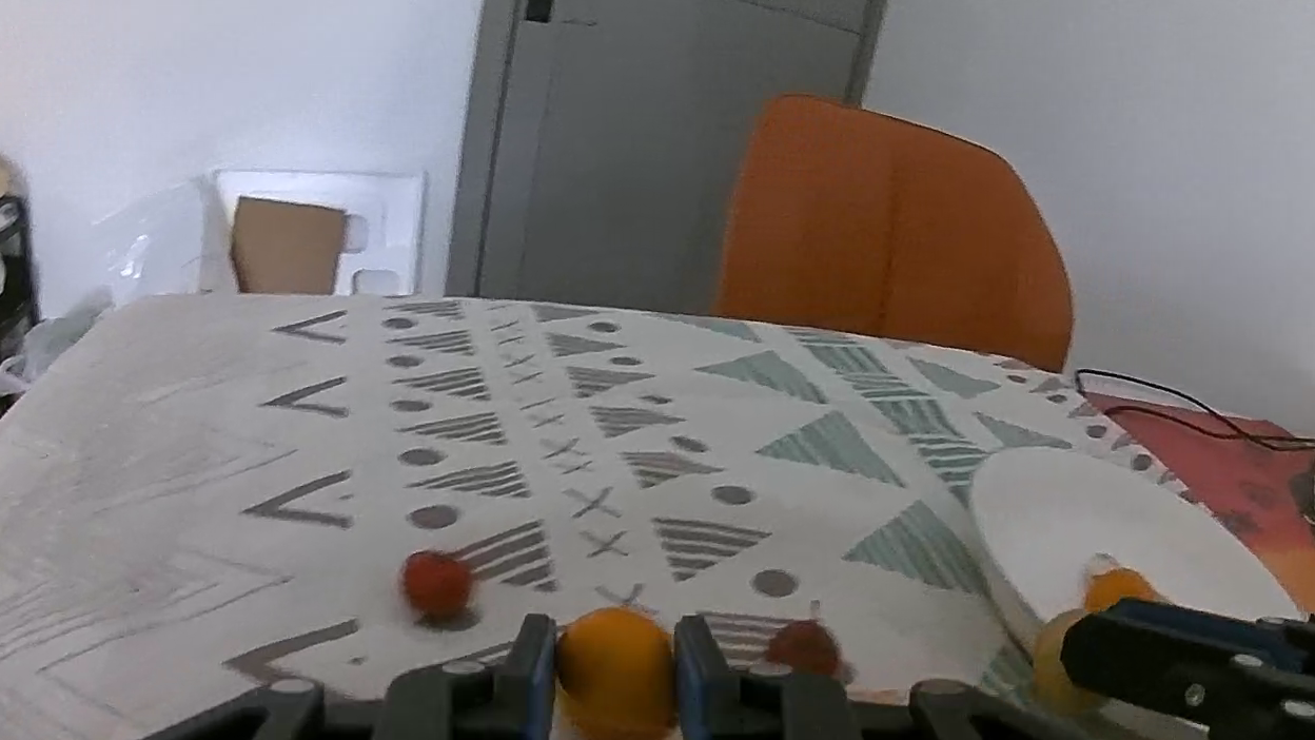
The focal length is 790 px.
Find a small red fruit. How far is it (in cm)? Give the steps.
Location: (437, 584)
Edges: (401, 586), (472, 586)
Apparent size = 472 - 401 = 71 px
Actual size: about 2.3 cm
Distance = focal length * actual size / apparent size = 790 * 2.3 / 71 = 25.6 cm
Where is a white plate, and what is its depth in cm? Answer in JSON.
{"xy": [1046, 508], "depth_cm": 34.5}
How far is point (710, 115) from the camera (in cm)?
158.0
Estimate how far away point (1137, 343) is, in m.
0.96
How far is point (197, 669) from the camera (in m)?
0.20
